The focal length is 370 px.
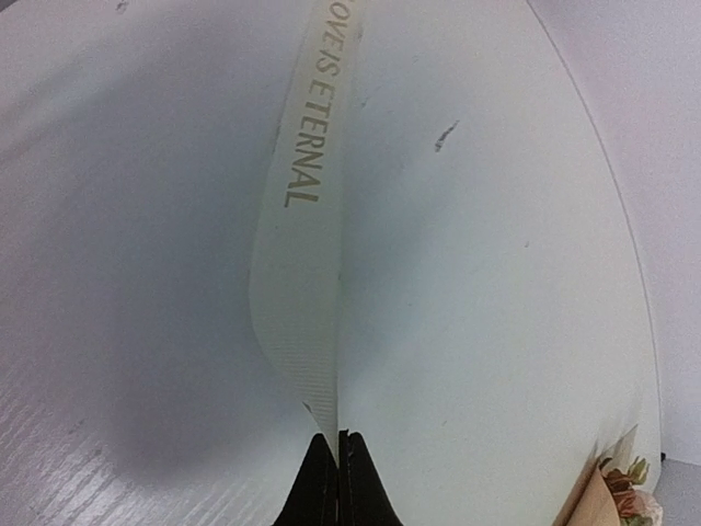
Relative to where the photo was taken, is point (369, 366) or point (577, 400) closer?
point (369, 366)

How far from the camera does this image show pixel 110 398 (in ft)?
0.314

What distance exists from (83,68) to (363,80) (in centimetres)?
10.9

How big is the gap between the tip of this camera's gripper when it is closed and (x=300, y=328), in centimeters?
4.6

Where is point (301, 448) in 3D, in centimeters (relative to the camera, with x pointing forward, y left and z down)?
(12.7, 1.5, 7.2)

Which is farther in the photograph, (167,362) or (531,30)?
(531,30)

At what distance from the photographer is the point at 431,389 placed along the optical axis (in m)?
0.159

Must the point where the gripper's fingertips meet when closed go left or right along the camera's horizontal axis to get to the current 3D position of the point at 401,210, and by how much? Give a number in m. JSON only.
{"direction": "right", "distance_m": 0.025}

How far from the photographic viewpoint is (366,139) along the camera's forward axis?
145 mm

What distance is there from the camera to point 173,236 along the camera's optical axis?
10.8 centimetres

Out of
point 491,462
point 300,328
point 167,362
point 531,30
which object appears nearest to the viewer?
point 167,362

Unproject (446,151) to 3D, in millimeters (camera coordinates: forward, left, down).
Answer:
(167, -50, -49)

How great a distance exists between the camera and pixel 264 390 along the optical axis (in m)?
0.121

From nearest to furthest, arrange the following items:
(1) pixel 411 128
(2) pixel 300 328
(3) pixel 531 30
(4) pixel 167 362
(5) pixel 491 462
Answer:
(4) pixel 167 362 < (2) pixel 300 328 < (1) pixel 411 128 < (5) pixel 491 462 < (3) pixel 531 30

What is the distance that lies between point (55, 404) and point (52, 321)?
0.027 metres

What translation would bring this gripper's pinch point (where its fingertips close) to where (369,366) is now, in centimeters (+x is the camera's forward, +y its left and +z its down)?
(4.9, -1.1, -0.8)

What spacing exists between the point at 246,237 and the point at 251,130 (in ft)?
0.122

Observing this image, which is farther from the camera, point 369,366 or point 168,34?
point 369,366

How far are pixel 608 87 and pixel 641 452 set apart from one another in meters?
0.529

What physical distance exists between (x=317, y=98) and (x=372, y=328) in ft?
0.301

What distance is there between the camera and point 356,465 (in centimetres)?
7.3

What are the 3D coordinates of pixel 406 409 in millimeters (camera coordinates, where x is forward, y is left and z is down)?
(152, -29, 67)

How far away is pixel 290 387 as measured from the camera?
0.126 meters

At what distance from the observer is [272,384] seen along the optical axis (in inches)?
4.84

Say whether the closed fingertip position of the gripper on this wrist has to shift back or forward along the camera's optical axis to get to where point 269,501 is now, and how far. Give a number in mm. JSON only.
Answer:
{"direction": "forward", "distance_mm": 26}

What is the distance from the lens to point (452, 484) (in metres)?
0.167

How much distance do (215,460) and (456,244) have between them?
0.136m
